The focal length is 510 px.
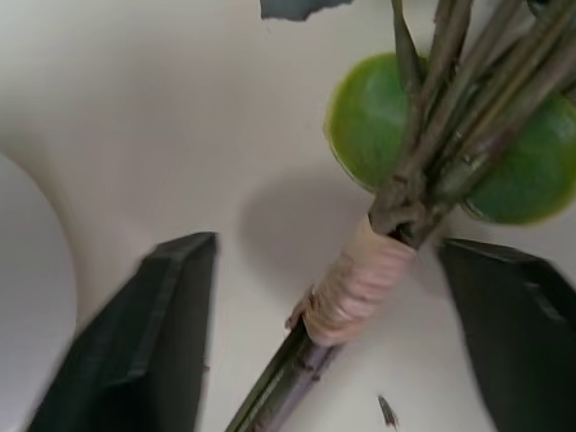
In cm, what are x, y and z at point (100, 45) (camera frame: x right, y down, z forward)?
(-4.9, -4.4, 13.0)

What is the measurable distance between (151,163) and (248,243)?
3.2 cm

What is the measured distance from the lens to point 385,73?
99 millimetres

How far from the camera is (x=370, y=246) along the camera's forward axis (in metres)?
0.10

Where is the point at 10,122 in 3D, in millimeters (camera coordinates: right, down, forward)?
(-77, -26, 138)

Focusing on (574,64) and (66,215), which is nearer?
(574,64)

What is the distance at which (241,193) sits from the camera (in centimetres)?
12.1

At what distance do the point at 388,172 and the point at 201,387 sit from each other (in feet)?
0.17

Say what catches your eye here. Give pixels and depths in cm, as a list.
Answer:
- bound stem (352,287): 9.7 cm

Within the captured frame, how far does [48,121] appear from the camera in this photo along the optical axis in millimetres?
135

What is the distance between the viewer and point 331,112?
103mm

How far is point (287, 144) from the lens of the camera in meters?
0.12

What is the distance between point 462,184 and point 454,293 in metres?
0.02

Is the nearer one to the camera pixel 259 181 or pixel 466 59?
pixel 466 59

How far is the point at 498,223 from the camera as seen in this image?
0.321 ft

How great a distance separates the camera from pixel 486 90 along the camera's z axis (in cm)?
8.8

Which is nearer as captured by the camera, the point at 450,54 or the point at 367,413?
the point at 450,54

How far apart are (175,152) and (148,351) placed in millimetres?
71
